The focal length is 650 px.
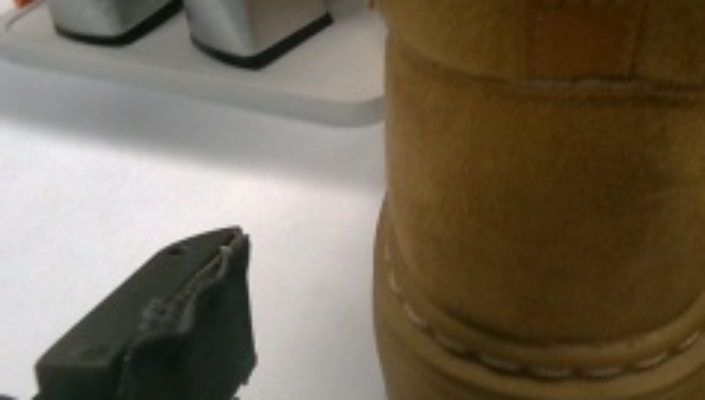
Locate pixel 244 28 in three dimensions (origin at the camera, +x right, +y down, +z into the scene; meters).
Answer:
(-0.043, -0.071, 0.280)

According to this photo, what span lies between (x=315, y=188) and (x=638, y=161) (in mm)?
159

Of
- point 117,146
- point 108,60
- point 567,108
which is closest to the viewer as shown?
point 567,108

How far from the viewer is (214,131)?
28.0 centimetres

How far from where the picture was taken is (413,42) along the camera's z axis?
9.8cm

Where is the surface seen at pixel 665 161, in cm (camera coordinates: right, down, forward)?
(4.8, -0.6, 9.3)

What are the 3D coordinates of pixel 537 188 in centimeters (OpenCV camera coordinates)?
(2.9, -0.2, 9.9)

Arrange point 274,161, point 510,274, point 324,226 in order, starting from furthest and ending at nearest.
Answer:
point 274,161 > point 324,226 > point 510,274

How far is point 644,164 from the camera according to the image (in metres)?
0.093

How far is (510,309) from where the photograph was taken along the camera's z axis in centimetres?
11.4

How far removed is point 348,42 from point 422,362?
0.192 meters

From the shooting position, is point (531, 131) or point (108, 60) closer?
point (531, 131)

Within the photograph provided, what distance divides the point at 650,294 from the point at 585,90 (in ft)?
0.143

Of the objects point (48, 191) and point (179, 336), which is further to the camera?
point (48, 191)

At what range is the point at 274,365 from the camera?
190 mm

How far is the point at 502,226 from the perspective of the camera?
106 millimetres

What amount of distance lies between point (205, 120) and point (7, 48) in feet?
0.444

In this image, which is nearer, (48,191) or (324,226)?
(324,226)

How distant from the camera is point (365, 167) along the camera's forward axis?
9.66 inches

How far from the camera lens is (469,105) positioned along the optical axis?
9.7 cm

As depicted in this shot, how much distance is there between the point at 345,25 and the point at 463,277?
21.1cm

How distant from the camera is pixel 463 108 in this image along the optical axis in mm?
97

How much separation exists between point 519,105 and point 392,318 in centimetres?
6.1
